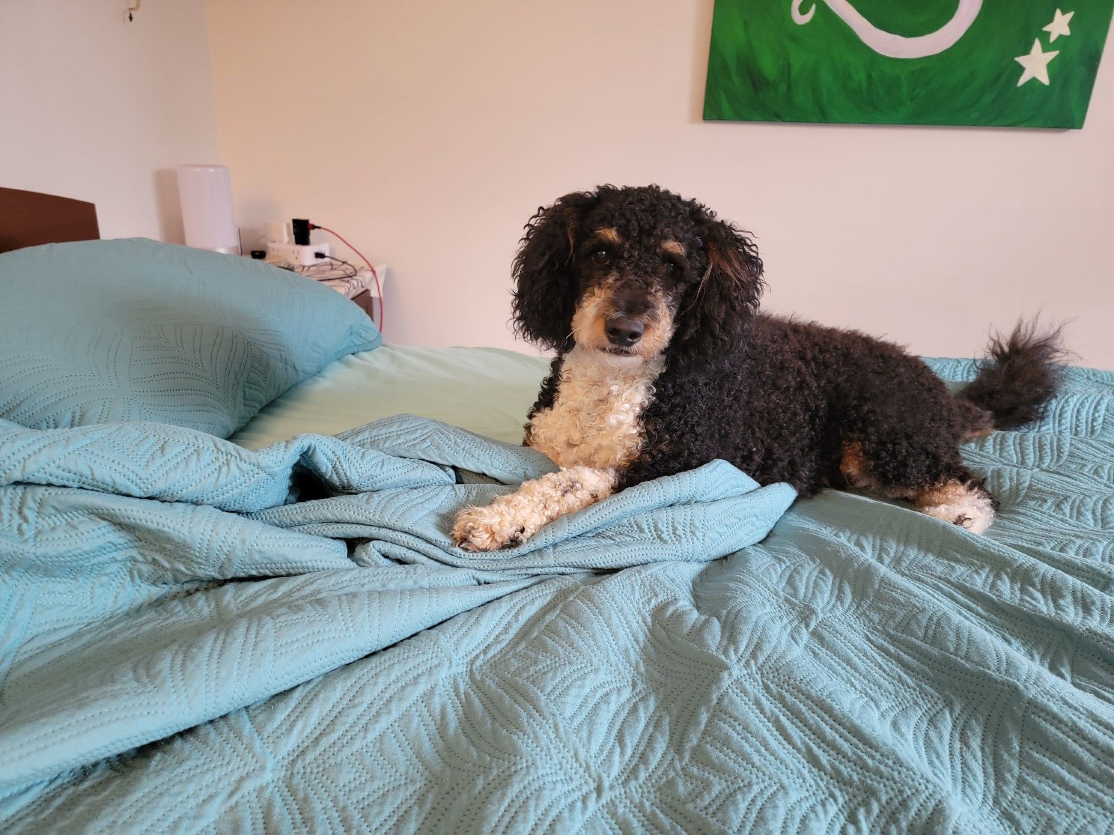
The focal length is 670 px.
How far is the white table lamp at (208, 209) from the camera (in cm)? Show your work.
Opposite edges: (202, 165), (213, 251)
Actual span ≈ 32.0 cm
Apparent span = √((213 − 202)² + (251 − 165)²) = 87 px
Depth = focal length × actual span / apparent span = 670 × 32.0 / 87 = 246.4 cm
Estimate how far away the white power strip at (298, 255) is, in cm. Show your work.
Opposite edges: (266, 255), (329, 256)
Actual span ≈ 26.5 cm
Apparent span = √((329 − 266)² + (256 − 255)²) = 63 px
Depth = focal length × actual span / apparent span = 670 × 26.5 / 63 = 281.8 cm
